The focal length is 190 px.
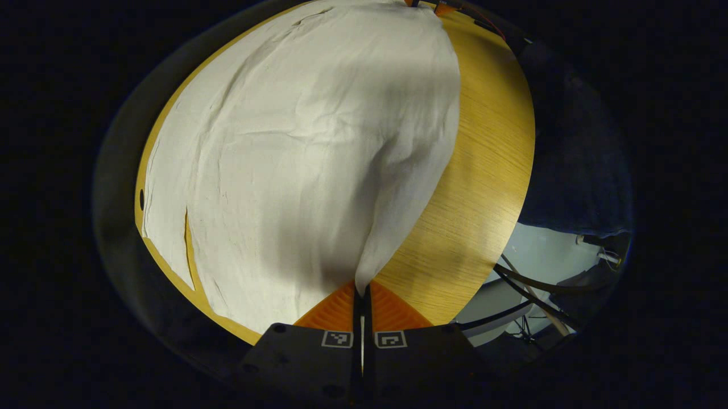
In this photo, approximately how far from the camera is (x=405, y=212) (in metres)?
0.12

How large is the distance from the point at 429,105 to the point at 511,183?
9.7 cm

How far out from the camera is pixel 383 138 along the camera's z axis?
0.382 ft

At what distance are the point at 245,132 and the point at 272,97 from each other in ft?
0.14

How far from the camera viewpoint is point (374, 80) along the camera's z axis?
4.26 inches

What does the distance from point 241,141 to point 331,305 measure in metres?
0.16

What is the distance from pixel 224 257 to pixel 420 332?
195 mm

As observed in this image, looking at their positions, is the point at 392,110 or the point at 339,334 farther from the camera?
the point at 392,110

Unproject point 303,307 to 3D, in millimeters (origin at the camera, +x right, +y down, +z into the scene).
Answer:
(-59, 110, 147)

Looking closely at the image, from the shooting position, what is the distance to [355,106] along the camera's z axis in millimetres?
113

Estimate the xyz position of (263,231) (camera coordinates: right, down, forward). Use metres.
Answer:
(-0.085, 0.022, 0.136)

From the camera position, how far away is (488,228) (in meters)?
0.12

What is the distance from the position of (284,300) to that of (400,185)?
16.2 centimetres

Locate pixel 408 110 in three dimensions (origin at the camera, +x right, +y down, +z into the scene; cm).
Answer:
(3.2, -8.0, 11.1)

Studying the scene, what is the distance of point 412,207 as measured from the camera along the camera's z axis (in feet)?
0.40

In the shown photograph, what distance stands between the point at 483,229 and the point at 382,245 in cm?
8.3

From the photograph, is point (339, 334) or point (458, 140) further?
point (458, 140)

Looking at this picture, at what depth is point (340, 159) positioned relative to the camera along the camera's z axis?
0.400 feet

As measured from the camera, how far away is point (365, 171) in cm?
12.2

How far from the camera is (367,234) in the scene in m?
0.13

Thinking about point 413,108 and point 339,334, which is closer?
point 339,334
